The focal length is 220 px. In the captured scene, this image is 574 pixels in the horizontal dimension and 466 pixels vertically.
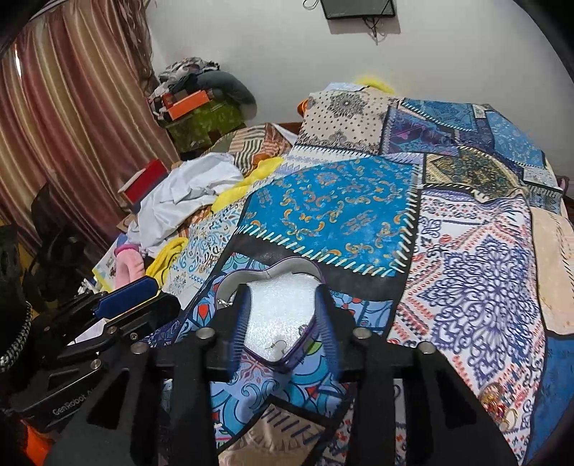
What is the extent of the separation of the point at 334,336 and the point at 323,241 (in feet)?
0.587

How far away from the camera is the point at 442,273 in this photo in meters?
0.160

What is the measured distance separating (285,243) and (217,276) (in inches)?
3.45

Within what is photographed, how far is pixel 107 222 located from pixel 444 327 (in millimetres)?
1820

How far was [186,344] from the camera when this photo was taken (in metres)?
0.071

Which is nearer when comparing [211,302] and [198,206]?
[211,302]

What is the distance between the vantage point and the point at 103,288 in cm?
63.1

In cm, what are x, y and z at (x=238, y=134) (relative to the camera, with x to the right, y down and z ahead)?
(-21.1, -51.9, 102.8)

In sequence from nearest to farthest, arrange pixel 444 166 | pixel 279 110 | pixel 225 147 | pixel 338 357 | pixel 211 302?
pixel 338 357 < pixel 211 302 < pixel 444 166 < pixel 225 147 < pixel 279 110

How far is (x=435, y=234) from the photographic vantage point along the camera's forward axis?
20.1 cm

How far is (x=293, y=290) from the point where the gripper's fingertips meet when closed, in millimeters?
66

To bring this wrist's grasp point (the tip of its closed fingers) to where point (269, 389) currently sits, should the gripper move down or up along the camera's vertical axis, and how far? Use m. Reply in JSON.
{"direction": "down", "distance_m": 0.090}

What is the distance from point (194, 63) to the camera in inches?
44.70

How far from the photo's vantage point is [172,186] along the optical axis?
0.730 m

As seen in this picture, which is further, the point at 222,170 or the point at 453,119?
the point at 222,170

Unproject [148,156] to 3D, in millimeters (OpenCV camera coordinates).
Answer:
(-1025, -633, 1435)

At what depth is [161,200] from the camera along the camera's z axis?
712 mm

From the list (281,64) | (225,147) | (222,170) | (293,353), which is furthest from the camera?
(281,64)

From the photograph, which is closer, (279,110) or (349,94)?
(349,94)

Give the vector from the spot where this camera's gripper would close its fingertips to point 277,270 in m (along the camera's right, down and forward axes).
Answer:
(-0.003, -0.005, 0.080)

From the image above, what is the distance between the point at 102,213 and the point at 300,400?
173.6cm

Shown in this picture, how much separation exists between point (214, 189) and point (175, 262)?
16.31 inches

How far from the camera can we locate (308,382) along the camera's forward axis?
0.145m

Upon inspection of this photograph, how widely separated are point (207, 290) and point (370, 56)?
4.650ft

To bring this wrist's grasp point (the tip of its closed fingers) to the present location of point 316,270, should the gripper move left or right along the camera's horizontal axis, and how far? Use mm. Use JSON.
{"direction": "right", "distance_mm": 31}

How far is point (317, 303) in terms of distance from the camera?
4.30 inches

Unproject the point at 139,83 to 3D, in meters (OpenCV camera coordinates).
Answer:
(-1.162, -1.279, 1.226)
